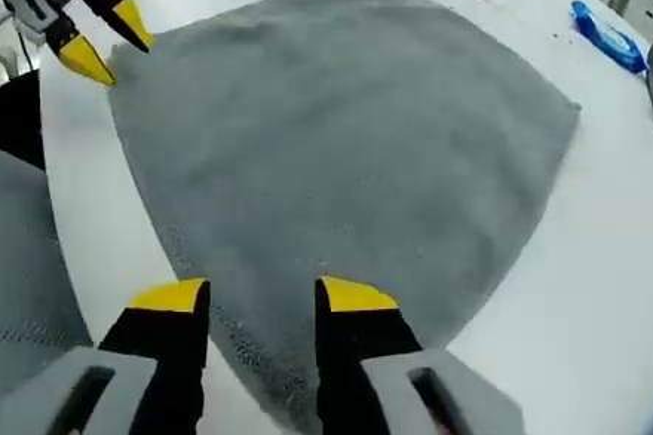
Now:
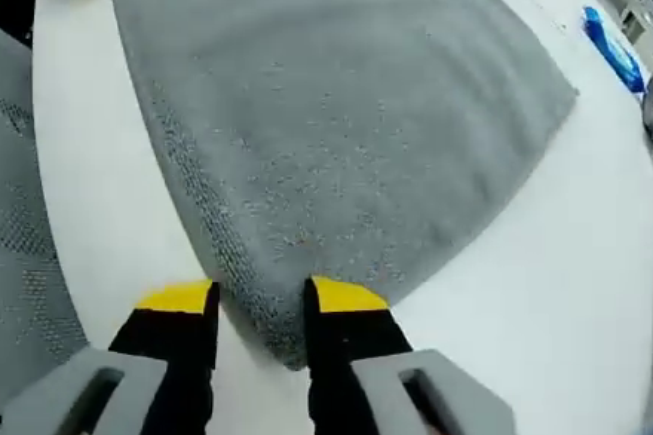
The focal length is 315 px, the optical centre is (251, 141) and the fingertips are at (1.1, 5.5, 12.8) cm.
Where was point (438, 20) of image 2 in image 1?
[426, 81]
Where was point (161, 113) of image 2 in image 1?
[171, 226]
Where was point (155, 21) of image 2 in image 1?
[154, 138]
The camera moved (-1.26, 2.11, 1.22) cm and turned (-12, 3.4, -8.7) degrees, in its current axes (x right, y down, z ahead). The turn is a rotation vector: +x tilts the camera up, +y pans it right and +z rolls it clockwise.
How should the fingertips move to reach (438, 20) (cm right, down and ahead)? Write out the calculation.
In image 1: (426, 81)
Lens distortion: too large to triangulate
Depth ≈ 21.4 cm
Right of the camera ≈ 15.5 cm
Down from the camera ≈ -10.1 cm
From the fingertips = (right, down, depth) − fingertips = (15.5, -10.1, 21.4) − (1.1, 5.5, 12.8) = (14.4, -15.6, 8.6) cm
If I closed now, would that point be between the fingertips? no
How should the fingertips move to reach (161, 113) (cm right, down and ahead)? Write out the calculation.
In image 1: (171, 226)
Lens distortion: too large to triangulate
Depth ≈ 16.4 cm
Right of the camera ≈ -4.9 cm
Down from the camera ≈ -1.5 cm
From the fingertips = (right, down, depth) − fingertips = (-4.9, -1.5, 16.4) − (1.1, 5.5, 12.8) = (-6.0, -7.0, 3.6) cm
If I closed now, would that point be between the fingertips? no
